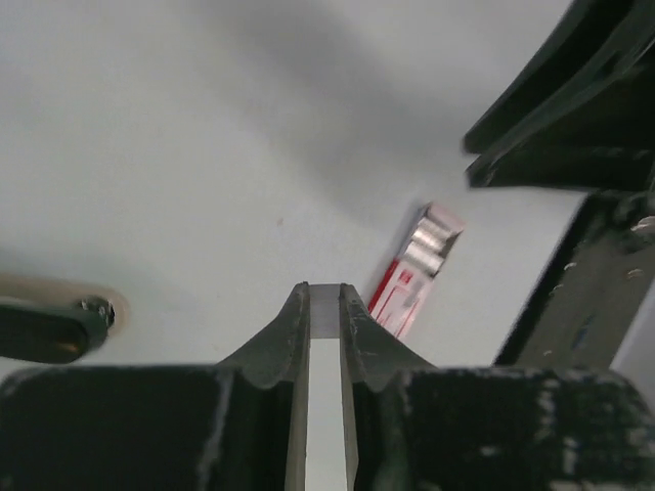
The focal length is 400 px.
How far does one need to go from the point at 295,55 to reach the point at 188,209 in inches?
5.57

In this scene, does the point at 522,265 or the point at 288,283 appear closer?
the point at 288,283

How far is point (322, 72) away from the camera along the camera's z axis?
0.31 meters

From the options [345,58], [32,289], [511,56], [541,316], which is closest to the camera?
[32,289]

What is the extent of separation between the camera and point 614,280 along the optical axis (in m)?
0.43

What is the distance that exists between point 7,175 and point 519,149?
30.4 centimetres

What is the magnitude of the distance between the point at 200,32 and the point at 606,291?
0.46 meters

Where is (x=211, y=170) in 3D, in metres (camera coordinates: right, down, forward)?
(-0.087, -0.057, 0.291)

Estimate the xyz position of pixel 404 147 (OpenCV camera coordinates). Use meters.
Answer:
(0.063, -0.086, 0.339)

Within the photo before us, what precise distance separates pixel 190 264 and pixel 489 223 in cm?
26.7

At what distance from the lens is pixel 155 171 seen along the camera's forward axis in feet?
0.92

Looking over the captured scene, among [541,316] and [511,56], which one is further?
[541,316]

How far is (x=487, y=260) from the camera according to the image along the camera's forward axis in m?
0.38

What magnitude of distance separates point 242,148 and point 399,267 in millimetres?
158

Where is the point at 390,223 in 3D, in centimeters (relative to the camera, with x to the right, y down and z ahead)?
(5.0, -2.1, 34.0)

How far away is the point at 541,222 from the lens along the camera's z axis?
0.39 m

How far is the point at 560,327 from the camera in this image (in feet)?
1.34

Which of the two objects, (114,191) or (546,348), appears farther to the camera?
(546,348)

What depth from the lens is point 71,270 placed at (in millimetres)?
268

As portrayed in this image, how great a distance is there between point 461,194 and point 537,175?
0.16 metres

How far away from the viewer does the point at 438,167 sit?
35.2cm

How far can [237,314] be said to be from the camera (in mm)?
305

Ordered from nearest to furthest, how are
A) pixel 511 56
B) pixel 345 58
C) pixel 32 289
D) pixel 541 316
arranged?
pixel 32 289 → pixel 345 58 → pixel 511 56 → pixel 541 316
